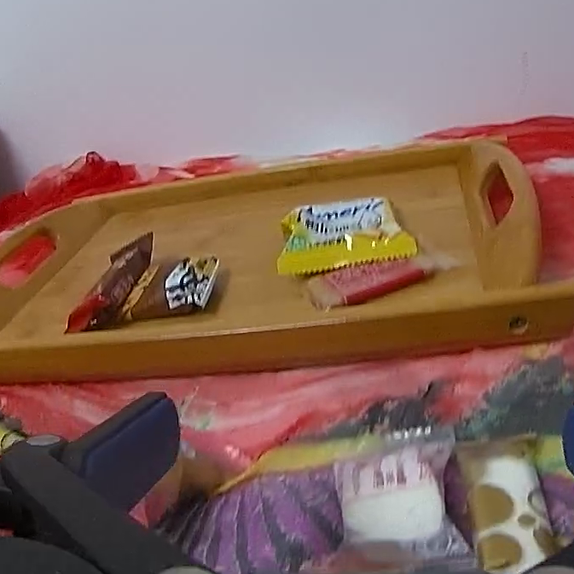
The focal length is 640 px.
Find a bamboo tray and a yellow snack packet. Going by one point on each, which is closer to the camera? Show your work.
Bamboo tray: pixel (269, 333), depth ≈ 28.3 cm
Yellow snack packet: pixel (344, 233), depth ≈ 36.7 cm
Comparison: 28.3 < 36.7
Closer: bamboo tray
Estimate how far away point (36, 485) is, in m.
0.07
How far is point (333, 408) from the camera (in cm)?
26.3
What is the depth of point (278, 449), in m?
0.24
